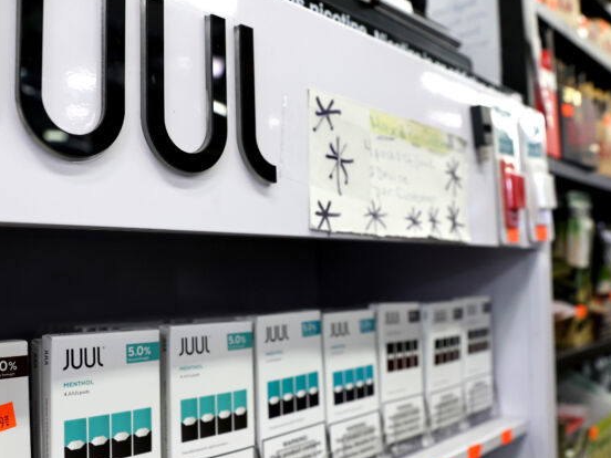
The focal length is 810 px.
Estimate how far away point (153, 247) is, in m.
0.64
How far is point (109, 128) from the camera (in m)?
0.36
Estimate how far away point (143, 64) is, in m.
0.38
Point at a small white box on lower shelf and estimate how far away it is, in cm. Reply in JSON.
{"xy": [208, 414], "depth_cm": 45.0}
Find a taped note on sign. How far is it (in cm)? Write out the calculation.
Pixel: (383, 174)
Edge pixels: (309, 137), (467, 214)
Size in the image = sqrt((467 - 309)**2 + (214 - 137)**2) = 176 px
Actual size ~ 11.4 cm
Distance = focal length * actual size / size in the image = 810 * 11.4 / 176 = 52.5 cm
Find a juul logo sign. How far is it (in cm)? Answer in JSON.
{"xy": [111, 70], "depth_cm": 36.7}
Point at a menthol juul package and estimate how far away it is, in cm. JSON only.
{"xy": [100, 435], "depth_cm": 39.8}
